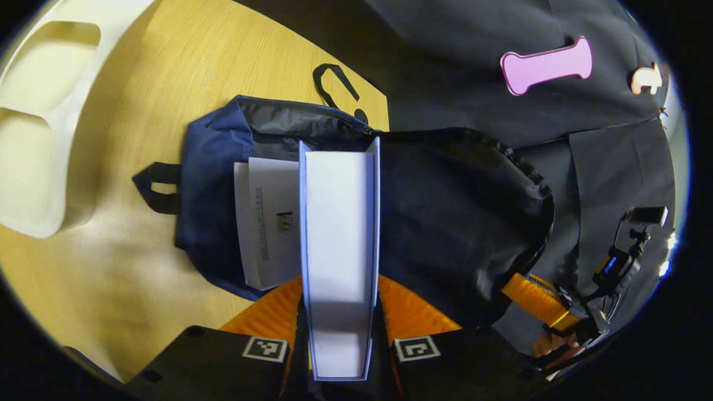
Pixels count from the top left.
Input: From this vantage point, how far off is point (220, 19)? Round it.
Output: about 0.24 m
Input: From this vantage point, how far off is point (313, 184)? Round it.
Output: about 0.12 m
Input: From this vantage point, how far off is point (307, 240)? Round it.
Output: about 0.12 m
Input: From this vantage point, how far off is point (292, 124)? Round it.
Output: about 0.31 m
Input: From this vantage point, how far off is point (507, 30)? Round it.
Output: about 0.27 m
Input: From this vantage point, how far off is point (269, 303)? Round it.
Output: about 0.11 m
